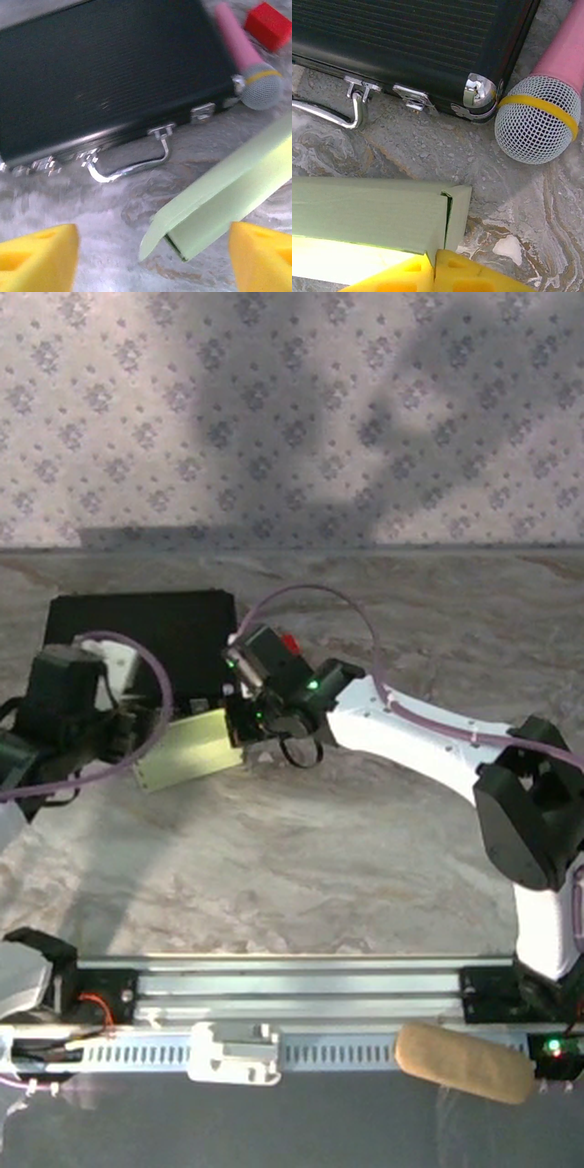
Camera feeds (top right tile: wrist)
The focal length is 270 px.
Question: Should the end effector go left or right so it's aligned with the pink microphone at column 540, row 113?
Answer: Right

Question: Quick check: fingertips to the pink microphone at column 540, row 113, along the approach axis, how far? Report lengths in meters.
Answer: Roughly 0.081 meters

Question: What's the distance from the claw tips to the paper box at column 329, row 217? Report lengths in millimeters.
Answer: Roughly 41 millimeters

